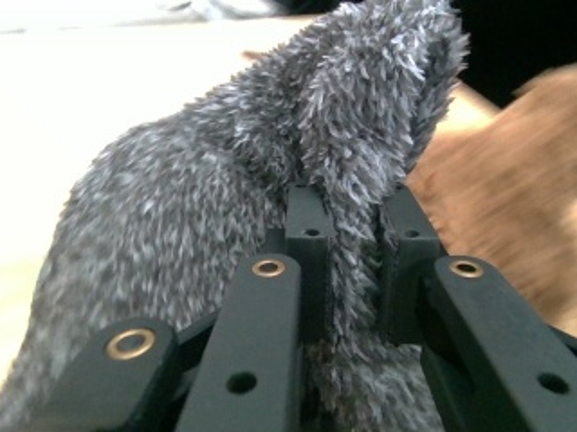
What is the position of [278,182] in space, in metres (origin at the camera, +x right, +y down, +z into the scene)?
(-0.003, -0.010, 0.120)

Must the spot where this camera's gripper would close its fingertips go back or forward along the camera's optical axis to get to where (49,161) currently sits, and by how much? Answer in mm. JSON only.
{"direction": "forward", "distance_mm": 184}

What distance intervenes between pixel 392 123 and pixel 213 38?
426 millimetres

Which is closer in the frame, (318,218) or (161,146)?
(318,218)

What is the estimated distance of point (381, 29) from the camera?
0.11 metres

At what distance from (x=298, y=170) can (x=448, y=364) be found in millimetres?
68

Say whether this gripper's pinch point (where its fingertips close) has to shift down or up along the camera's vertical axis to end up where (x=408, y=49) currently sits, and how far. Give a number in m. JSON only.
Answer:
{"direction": "up", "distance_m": 0.039}

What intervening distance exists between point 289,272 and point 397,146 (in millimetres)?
48

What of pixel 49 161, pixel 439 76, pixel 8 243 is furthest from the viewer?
pixel 49 161

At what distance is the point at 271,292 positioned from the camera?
70mm

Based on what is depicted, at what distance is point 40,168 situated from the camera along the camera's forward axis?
0.937 feet

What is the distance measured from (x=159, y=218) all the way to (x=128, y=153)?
3.1 cm

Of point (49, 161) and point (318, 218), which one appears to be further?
point (49, 161)

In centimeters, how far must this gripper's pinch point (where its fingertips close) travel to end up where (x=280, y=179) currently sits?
2.2

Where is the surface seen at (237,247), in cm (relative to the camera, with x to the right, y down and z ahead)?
(-1.4, 0.9, 11.1)

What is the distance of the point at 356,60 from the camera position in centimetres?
10.3

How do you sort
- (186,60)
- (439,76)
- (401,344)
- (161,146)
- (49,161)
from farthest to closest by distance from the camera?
(186,60) → (49,161) → (161,146) → (439,76) → (401,344)

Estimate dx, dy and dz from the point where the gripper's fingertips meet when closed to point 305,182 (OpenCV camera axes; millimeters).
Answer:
(-9, -5, 1)

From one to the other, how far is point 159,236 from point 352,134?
0.194ft

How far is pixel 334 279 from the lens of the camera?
91 mm

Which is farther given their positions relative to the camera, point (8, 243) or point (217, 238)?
point (8, 243)

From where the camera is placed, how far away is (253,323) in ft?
0.21

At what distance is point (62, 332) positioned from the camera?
0.334 ft

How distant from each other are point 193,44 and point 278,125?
1.240 feet

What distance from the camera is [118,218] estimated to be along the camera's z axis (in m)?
0.11

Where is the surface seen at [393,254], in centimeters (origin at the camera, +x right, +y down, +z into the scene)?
(2.3, 0.8, 8.2)

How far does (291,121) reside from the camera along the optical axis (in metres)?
0.12
